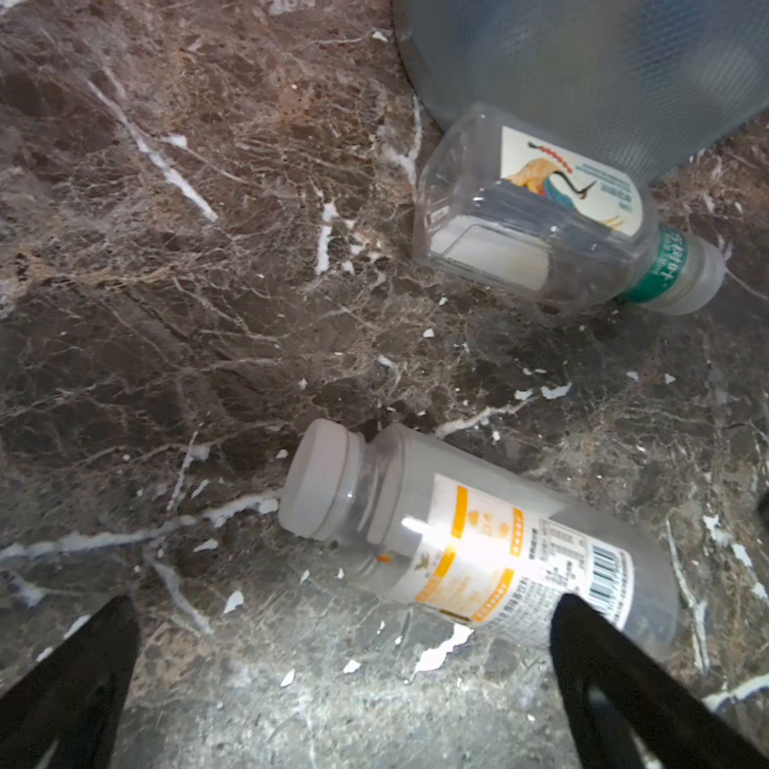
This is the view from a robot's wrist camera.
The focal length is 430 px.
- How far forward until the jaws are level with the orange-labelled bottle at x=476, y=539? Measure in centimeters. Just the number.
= 4.2
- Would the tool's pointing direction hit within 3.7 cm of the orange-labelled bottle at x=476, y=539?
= Nope.
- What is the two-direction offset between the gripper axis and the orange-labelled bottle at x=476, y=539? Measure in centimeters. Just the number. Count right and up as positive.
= (4.6, -2.3)
